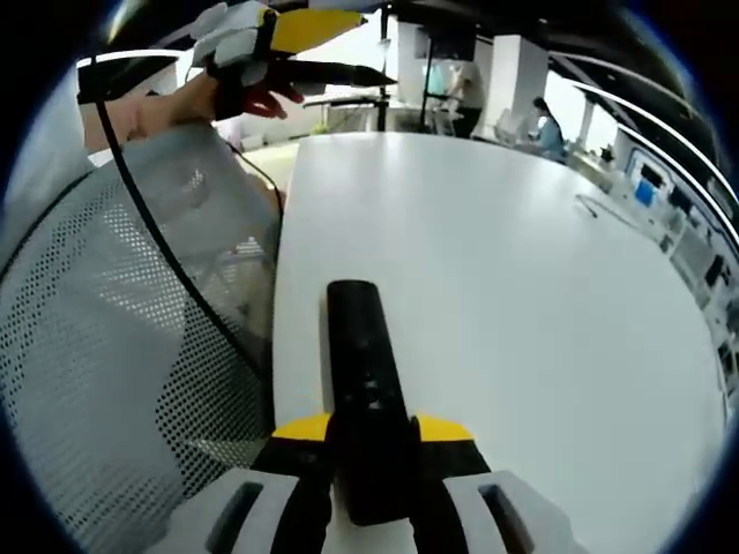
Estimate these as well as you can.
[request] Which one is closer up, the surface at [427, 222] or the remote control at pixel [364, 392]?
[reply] The remote control at pixel [364, 392]
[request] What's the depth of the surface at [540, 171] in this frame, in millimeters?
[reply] About 517 mm
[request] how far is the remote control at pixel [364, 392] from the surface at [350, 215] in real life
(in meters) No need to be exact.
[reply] About 0.20 m
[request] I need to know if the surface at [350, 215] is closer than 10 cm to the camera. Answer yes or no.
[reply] No
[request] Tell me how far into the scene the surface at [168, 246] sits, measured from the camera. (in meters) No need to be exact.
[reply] About 0.12 m
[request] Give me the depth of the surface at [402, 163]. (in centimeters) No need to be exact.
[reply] About 39 cm
